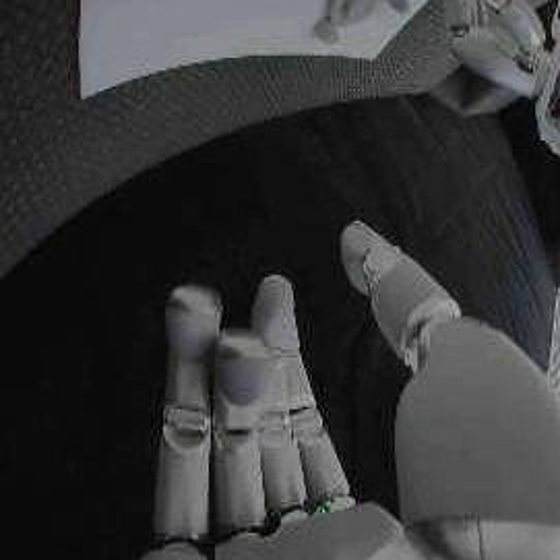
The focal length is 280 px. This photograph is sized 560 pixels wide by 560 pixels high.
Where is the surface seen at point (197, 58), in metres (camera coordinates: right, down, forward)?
(-0.079, -0.153, 0.221)

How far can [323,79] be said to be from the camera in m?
0.38

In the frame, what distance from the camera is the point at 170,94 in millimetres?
238

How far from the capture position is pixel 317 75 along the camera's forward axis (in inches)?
14.25

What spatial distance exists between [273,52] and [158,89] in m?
0.12

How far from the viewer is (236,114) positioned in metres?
0.34

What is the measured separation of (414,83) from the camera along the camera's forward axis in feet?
1.89

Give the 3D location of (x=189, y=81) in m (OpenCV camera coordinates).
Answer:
(-0.090, -0.147, 0.241)

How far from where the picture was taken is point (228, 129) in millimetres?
355

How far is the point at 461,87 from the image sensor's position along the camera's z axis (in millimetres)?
1093

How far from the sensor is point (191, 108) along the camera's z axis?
275 mm

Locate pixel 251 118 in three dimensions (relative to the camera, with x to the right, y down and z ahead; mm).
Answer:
(-45, -175, 368)

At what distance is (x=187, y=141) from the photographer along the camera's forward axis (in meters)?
0.32
